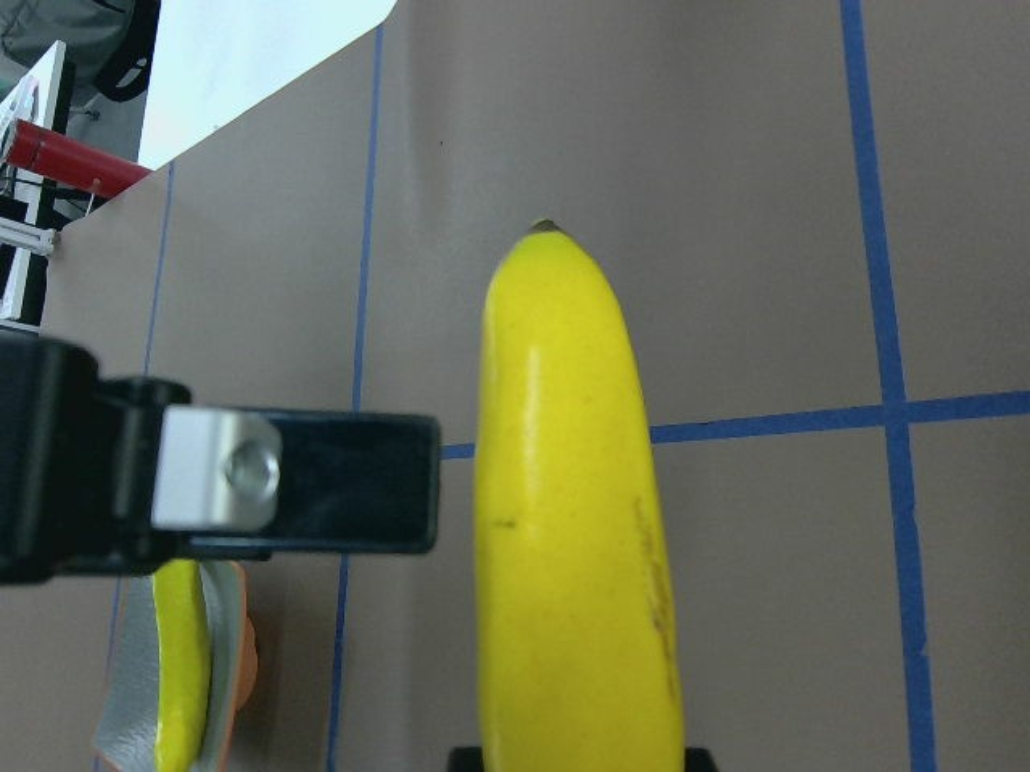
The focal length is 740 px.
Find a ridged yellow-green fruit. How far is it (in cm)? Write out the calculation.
Pixel: (573, 595)
Opposite edges: (476, 500), (657, 495)
Size in pixels = √((657 − 476)² + (500 − 495)²) = 181 px
Actual size ≈ 3.8 cm
Distance from the camera = focal length × actual size ÷ size in pixels = 740 × 3.8 ÷ 181 = 15.5 cm
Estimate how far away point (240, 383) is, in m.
0.729
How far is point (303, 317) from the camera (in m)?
0.677
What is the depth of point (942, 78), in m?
0.355
